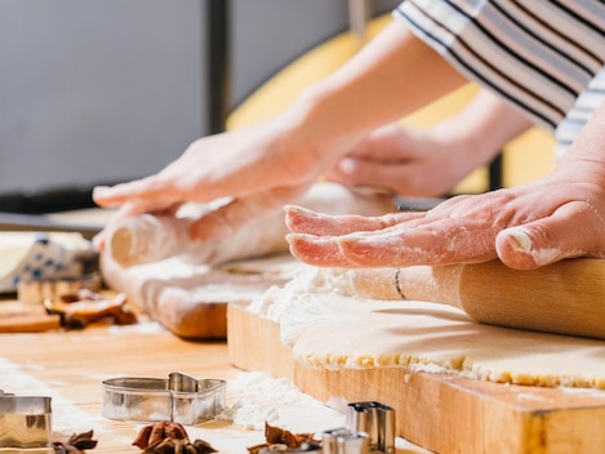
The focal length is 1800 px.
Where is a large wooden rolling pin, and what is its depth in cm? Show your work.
Location: (236, 244)
Edges: (110, 252), (394, 200)
Size in the image = sqrt((394 - 110)^2 + (252 - 200)^2) = 289 px
Actual size ≈ 21.3 cm
Depth = focal length * actual size / size in the image = 1800 * 21.3 / 289 = 132.7 cm
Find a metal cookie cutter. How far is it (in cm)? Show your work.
Location: (163, 399)
Edges: (103, 399), (223, 399)
Size in the image = 223 - 103 = 120 px
Actual size ≈ 6.3 cm
Depth = focal length * actual size / size in the image = 1800 * 6.3 / 120 = 94.5 cm
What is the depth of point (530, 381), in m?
0.880
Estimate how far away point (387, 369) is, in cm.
93.0
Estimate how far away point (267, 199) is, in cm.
132.6
